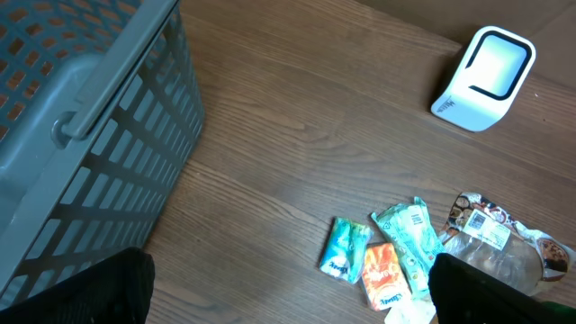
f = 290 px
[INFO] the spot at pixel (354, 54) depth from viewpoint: 19.4 inches.
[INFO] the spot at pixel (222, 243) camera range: 16.1 inches.
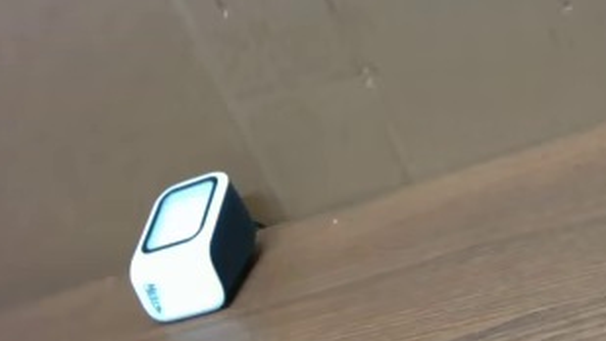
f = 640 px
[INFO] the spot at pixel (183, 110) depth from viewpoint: 27.3 inches.
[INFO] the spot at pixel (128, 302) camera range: 28.0 inches.
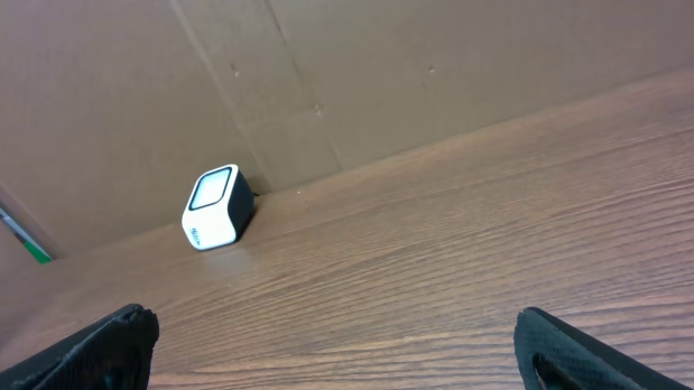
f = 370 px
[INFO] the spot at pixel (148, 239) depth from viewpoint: 29.2 inches.
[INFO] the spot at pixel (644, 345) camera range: 9.1 inches.
